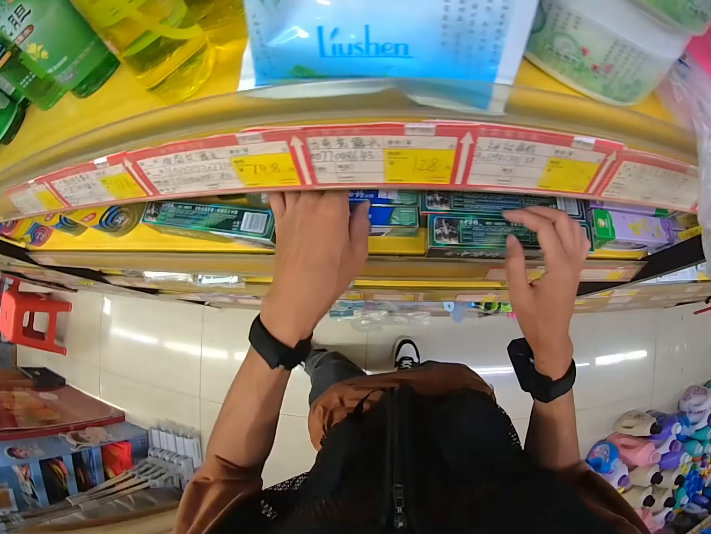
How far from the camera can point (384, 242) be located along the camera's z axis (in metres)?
0.39

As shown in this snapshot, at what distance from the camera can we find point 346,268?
0.29 metres

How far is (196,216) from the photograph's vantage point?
1.177ft

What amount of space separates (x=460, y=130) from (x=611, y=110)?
0.236 ft

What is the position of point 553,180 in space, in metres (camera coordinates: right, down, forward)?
(0.094, -0.040, 0.131)

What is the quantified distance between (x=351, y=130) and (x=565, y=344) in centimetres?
30.9

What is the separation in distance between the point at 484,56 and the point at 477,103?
0.02m

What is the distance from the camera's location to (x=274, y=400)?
0.986ft

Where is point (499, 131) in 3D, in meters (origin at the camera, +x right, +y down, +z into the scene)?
(0.058, -0.053, 0.114)

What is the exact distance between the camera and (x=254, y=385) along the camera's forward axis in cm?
28.7

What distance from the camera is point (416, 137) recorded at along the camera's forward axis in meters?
0.12

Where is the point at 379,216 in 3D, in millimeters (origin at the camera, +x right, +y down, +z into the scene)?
(27, -55, 360)

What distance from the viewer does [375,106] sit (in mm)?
114

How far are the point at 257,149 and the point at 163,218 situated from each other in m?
0.31

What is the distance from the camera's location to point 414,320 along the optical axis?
1.13 metres

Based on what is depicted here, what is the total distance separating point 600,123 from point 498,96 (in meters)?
0.05

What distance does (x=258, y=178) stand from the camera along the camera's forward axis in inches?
5.81

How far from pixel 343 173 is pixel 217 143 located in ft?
0.19
